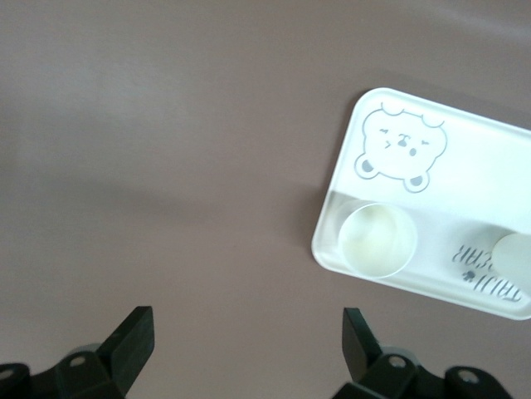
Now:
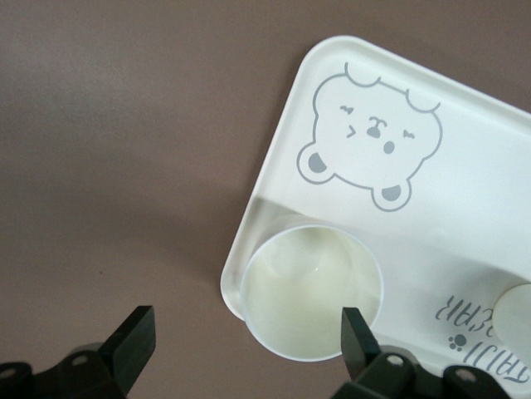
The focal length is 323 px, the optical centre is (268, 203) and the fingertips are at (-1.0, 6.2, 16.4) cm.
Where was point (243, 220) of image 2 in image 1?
[324, 206]
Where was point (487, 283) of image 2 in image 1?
[486, 234]
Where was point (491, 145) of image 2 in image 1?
[480, 143]
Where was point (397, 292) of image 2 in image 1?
[425, 244]
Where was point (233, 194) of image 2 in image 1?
[315, 190]
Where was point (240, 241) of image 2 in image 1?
[323, 219]
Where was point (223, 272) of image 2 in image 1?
[313, 240]
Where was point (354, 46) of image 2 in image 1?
[387, 93]
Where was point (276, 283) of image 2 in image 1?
[347, 243]
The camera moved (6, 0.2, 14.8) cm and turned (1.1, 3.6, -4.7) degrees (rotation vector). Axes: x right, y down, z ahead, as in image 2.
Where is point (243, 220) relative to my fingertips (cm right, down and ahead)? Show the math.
Same point in image 1: (324, 206)
Lens distortion: small
With the camera's turn undone = (324, 206) rotated by (-1.1, -3.6, 4.7) degrees = (303, 216)
Disparity in x = 303 - 243 = 60 px
Pixels from centre = 303 - 268 = 35 px
Depth = (focal length × move right - pixels from centre × move ahead) / disparity = (323 × 6 - 35 × 14.8) / 60 = (1938 - 518) / 60 = 1420 / 60 = 23.7 cm
Right of the camera = (x - centre x) × depth / focal length = (243 - 268) × 23.7 / 323 = -1.8 cm
Down from the camera = (y - centre y) × depth / focal length = (220 - 203) × 23.7 / 323 = 1.2 cm
Offset = (right, down, depth) - fingertips = (-1.8, 1.2, 23.7) - (-1.0, 6.2, 16.4) = (-0.8, -5.0, 7.3) cm
Between the fingers? no
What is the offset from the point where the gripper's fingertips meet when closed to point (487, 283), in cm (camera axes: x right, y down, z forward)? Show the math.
Same point in image 1: (486, 234)
Lens distortion: small
With the camera's turn undone = (486, 234) rotated by (-1.1, -3.6, 4.7) degrees = (455, 255)
Disparity in x = 455 - 487 = -32 px
Pixels from centre = 455 - 268 = 187 px
Depth = (focal length × move right - pixels from centre × move ahead) / disparity = (323 × 6 - 187 × 14.8) / (-32) = (1938 - 2767.6) / (-32) = -829.6 / (-32) = 25.9 cm
Right of the camera ≈ 17.8 cm
Down from the camera ≈ 6.5 cm
Offset = (right, down, depth) - fingertips = (17.8, 6.5, 25.9) - (-1.0, 6.2, 16.4) = (18.8, 0.3, 9.5) cm
Between the fingers? no
